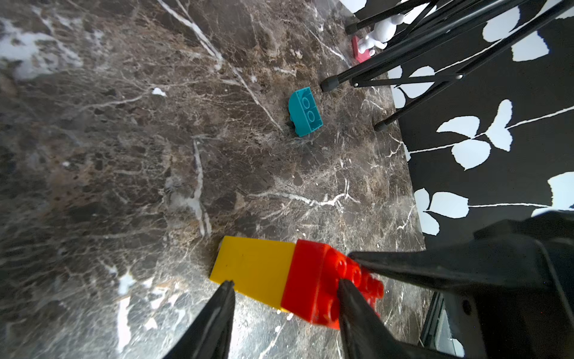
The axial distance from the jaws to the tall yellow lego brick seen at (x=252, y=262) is 2.8 cm.
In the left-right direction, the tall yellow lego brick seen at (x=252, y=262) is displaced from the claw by 1.9 cm left.
